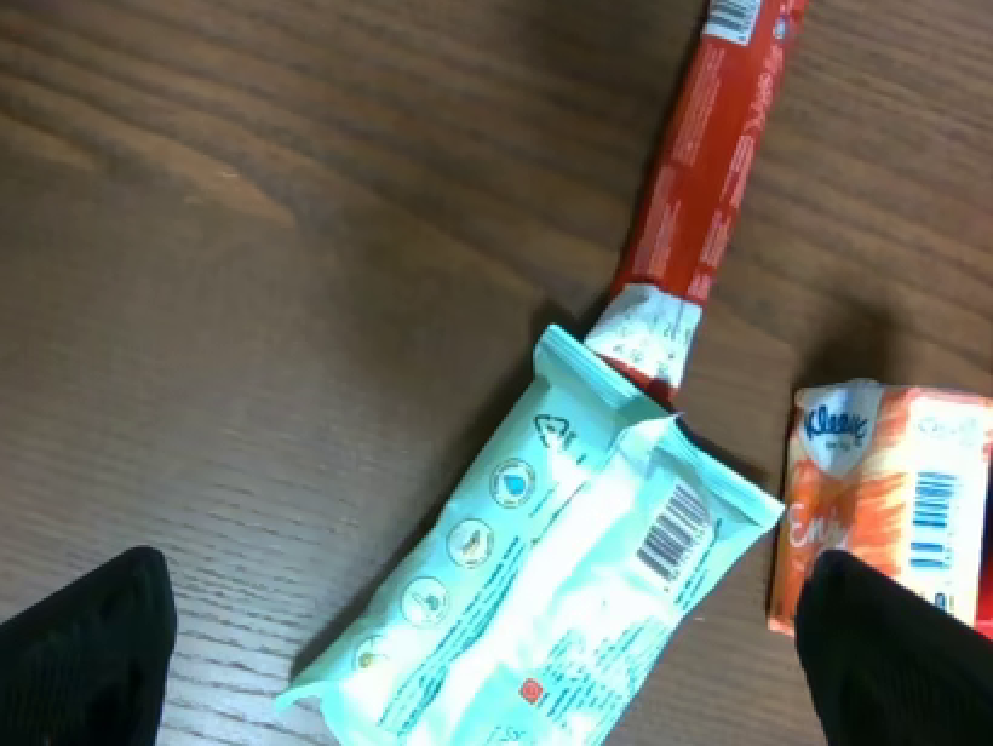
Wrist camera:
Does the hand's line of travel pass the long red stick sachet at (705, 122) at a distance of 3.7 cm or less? No.
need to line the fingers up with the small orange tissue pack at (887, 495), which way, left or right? Right.
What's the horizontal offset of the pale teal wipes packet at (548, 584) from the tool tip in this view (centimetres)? Right 1.9 cm.
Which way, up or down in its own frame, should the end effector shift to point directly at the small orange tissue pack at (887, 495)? Down.
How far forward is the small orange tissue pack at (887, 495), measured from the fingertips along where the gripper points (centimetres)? 8.4 cm.
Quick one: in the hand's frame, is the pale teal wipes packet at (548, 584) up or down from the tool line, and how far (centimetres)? Down 8.4 cm.
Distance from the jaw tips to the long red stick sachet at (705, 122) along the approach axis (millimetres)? 171 mm.
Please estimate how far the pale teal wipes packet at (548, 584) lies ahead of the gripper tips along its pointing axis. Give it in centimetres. 8.6 cm.
